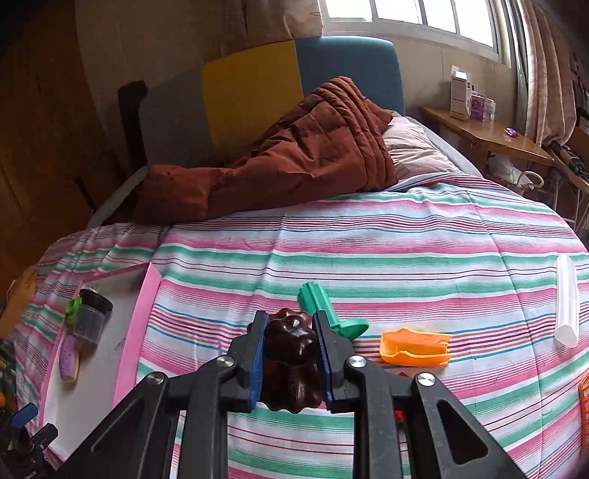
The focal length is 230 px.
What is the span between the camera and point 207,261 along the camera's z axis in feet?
0.974

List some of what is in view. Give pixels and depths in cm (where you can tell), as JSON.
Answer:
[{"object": "brown quilt", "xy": [288, 162], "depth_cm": 34.8}, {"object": "dark brown ridged mould", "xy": [293, 365], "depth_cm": 9.6}, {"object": "white tube", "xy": [567, 299]}]

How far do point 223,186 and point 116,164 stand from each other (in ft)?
4.361

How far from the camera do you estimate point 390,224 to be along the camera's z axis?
0.295m

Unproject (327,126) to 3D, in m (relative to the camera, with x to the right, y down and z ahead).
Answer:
(0.061, -0.212, 0.394)

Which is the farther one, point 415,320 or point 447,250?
point 447,250

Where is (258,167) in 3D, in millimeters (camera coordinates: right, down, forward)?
(-55, -111, 341)

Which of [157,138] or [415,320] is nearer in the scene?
[415,320]

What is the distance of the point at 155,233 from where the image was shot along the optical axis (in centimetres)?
37.9

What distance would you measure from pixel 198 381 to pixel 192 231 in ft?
1.066

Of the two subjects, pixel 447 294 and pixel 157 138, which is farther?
pixel 157 138

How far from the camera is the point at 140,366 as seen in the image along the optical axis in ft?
0.580

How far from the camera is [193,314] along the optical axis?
0.770 feet

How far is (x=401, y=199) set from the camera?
332mm

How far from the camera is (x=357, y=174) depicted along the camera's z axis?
0.353m

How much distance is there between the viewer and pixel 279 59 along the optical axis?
637mm

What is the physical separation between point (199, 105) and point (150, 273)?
763 mm

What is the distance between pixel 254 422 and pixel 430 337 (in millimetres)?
163
